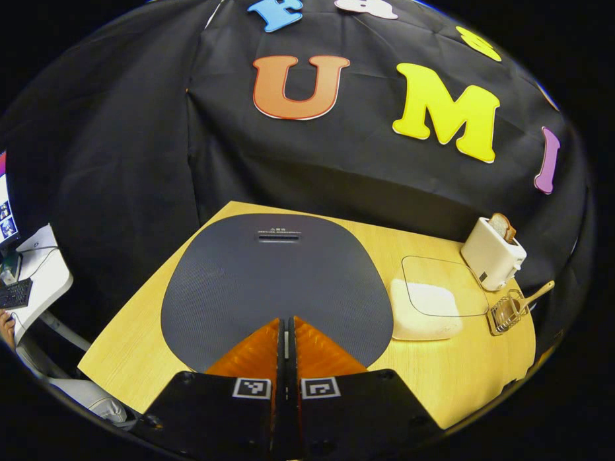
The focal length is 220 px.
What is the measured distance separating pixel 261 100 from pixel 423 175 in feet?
1.751

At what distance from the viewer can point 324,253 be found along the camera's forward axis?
0.205 meters

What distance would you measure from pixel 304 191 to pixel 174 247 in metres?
0.626

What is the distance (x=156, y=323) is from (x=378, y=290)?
337 millimetres

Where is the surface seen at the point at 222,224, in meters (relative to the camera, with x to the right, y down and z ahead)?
(-0.100, -0.009, 0.231)

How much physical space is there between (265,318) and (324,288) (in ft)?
0.184

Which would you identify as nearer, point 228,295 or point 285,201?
point 228,295

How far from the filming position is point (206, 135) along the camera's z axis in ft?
2.047

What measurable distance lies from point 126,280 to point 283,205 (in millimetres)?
800

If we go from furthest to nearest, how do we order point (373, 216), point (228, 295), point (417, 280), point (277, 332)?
1. point (373, 216)
2. point (417, 280)
3. point (228, 295)
4. point (277, 332)

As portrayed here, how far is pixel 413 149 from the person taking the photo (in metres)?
0.480

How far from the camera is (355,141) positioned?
51.9cm

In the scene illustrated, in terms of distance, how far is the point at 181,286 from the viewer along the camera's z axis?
0.146 metres

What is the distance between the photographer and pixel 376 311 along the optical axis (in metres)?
0.148

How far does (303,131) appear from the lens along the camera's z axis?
0.537 m

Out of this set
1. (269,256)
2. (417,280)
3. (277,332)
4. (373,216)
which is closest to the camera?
(277,332)

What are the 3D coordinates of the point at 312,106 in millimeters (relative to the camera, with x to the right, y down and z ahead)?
(21, -398, 494)

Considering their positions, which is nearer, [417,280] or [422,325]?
[422,325]

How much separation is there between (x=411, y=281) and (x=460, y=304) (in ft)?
0.476

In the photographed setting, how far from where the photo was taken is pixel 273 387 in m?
0.061

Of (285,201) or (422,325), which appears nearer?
(422,325)

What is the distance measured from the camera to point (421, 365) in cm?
23.7

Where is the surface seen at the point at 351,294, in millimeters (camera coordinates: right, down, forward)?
(37, 60, 163)
